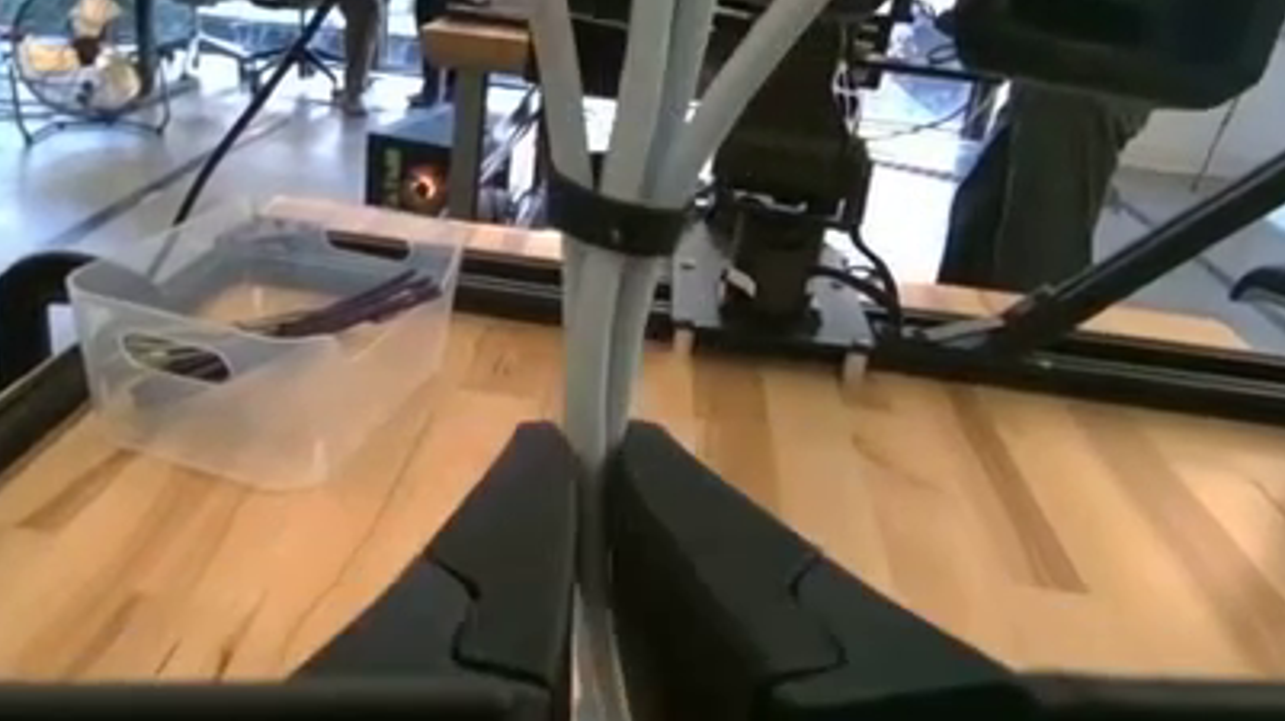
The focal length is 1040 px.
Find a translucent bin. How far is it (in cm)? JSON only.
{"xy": [251, 405], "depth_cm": 47.0}
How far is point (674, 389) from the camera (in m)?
0.612
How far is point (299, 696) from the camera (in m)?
0.035
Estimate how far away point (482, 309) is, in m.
0.698
